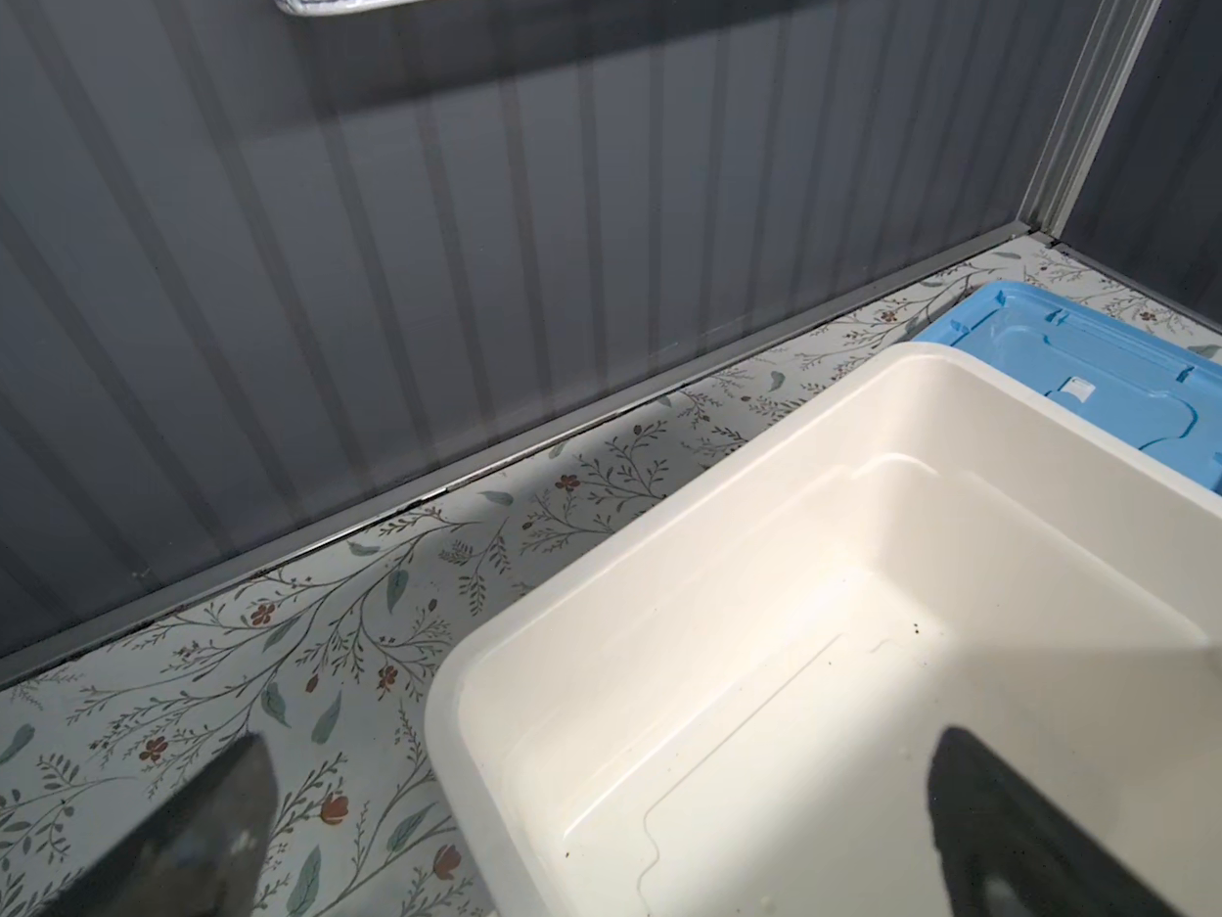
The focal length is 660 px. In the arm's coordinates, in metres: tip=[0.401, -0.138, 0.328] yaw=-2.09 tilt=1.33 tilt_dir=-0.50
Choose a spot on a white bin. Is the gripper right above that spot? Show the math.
White bin: at (1031, 518)
Spot straight below the gripper: below the picture
Offset right in the picture ≈ 0.221 m
Offset up in the picture ≈ 0.185 m
Picture right, in the arm's axes = (cos(yaw), sin(yaw)) = (cos(-2.09), sin(-2.09)) = (-0.496, -0.868)
Picture up, in the arm's axes = (-sin(yaw), cos(yaw)) = (0.868, -0.496)
Move = offset right × picture right + offset up × picture up = 0.221 × (-0.496, -0.868) + 0.185 × (0.868, -0.496) = (0.051, -0.284) m
Goal = tip + move = (0.401, -0.138) + (0.051, -0.284) = (0.452, -0.422) m
Length of the move = √(0.051² + (-0.284)²) = 0.289 m
Lined up (within 0.02 m)? 0.289 ≥ 0.02, so no
